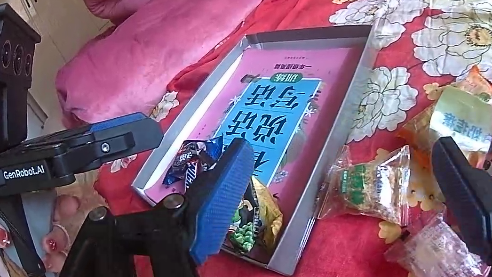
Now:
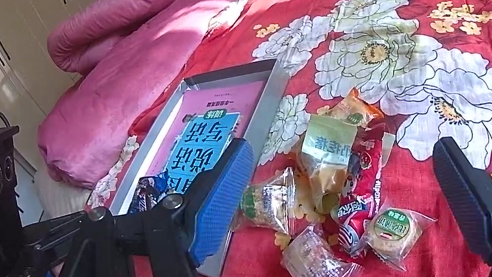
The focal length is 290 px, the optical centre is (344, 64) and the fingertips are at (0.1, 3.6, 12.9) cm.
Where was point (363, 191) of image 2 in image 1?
out of view
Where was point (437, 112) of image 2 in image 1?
out of view
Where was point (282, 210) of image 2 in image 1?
[396, 195]
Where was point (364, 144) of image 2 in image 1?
out of view
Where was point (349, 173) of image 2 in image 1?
out of view
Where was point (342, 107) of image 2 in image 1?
[467, 84]
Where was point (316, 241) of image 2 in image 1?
[452, 233]
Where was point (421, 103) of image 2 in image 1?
out of view
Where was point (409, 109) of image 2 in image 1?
out of view
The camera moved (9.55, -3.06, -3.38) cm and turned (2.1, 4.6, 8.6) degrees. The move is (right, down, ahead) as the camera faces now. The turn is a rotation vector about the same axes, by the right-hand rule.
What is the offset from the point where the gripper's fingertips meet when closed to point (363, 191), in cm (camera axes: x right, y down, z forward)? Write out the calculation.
In image 1: out of view, so can't triangulate
Depth by eye ≈ 20.7 cm
Right of the camera ≈ 1.4 cm
Down from the camera ≈ 9.7 cm
From the fingertips = (right, down, depth) - fingertips = (1.4, 9.7, 20.7) - (0.1, 3.6, 12.9) = (1.3, 6.1, 7.8) cm
Is that point where the fingertips would close? no
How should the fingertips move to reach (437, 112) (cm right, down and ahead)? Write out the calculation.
In image 1: out of view, so can't triangulate
Depth by eye ≈ 26.1 cm
Right of the camera ≈ 8.8 cm
Down from the camera ≈ 4.6 cm
From the fingertips = (right, down, depth) - fingertips = (8.8, 4.6, 26.1) - (0.1, 3.6, 12.9) = (8.7, 1.0, 13.2) cm
Is that point where the fingertips would close? no
